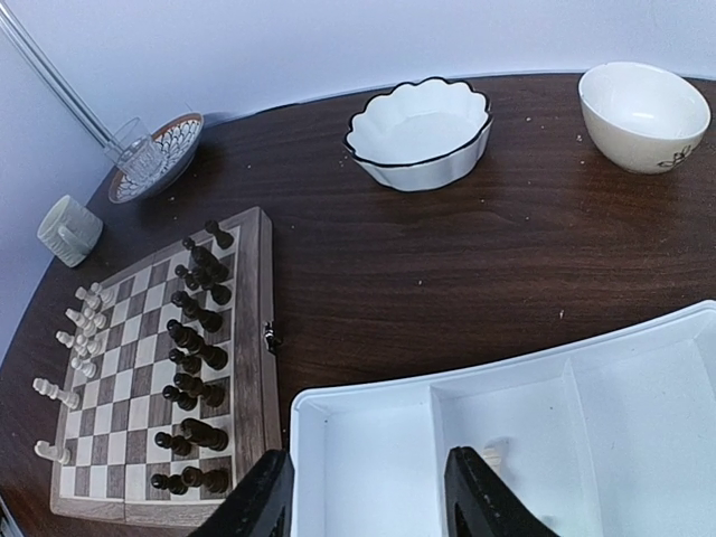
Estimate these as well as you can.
Determine whether pixel (548, 206) is positioned farther from the camera than pixel (266, 437). Format: JSON
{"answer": true}

Which lies at the greater depth: pixel (220, 346) or pixel (378, 120)? Format: JSON
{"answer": "pixel (378, 120)"}

Can you tell how far pixel (589, 264) is from the camera? [cm] Format: JSON
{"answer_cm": 24.2}

